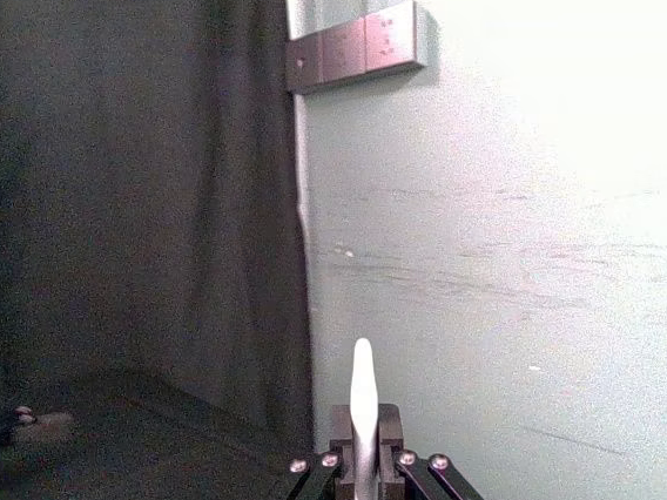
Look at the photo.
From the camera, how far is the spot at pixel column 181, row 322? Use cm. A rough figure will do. I'd estimate 80 centimeters.
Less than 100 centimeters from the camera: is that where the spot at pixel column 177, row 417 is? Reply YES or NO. YES
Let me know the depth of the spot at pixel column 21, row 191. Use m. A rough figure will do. 0.65 meters.
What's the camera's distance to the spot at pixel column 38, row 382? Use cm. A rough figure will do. Maybe 70 centimeters.
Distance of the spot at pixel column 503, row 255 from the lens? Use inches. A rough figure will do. Looks like 25 inches.
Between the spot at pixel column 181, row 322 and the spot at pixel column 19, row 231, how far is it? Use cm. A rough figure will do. 28 centimeters or so.
